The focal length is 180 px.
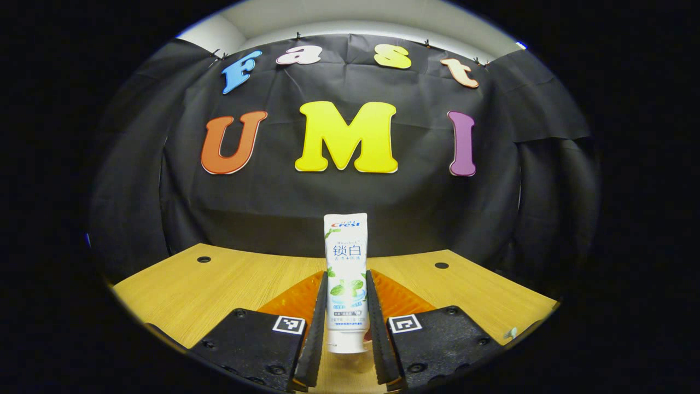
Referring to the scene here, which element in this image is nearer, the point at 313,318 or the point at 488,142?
the point at 313,318

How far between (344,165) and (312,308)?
20.23 inches

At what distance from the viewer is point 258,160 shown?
0.525 meters

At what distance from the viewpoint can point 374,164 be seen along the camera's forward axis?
22.10 inches

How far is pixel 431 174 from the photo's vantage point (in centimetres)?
57.2

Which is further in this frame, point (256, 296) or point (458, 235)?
point (458, 235)

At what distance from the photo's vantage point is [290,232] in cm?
55.5

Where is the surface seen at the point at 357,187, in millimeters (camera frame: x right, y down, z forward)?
(29, -49, 564)

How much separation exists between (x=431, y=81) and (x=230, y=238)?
113.3 cm

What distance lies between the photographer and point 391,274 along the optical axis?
0.443 m

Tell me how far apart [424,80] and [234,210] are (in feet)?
3.230

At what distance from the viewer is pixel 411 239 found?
606mm

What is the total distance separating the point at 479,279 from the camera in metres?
0.340

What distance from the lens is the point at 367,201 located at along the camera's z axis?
1.869 ft

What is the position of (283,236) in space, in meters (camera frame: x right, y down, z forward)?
(-0.220, 0.136, 0.553)

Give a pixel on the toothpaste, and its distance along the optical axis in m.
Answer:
(346, 273), 0.117 m

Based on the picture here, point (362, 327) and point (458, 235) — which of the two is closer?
point (362, 327)

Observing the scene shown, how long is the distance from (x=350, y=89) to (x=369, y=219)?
55.0 centimetres
